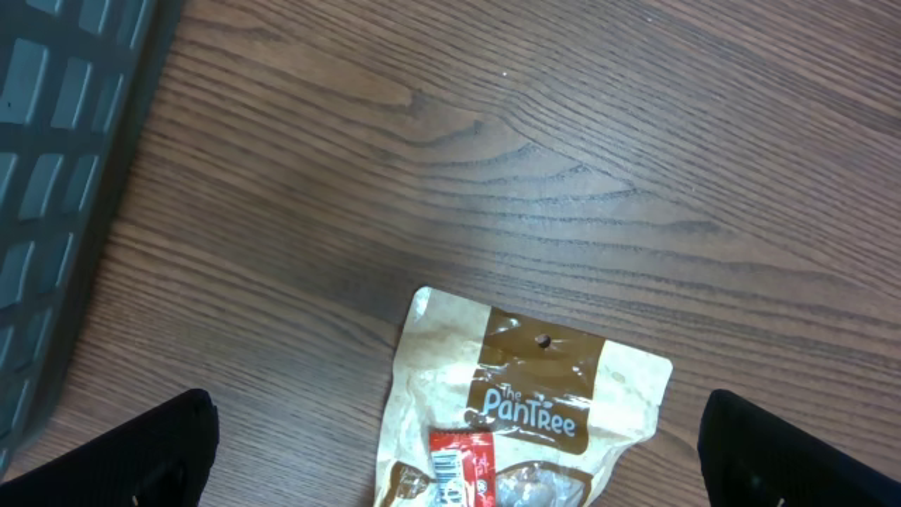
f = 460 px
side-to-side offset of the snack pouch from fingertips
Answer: 1.4 inches to the right
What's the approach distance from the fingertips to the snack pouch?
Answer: 4.8 inches
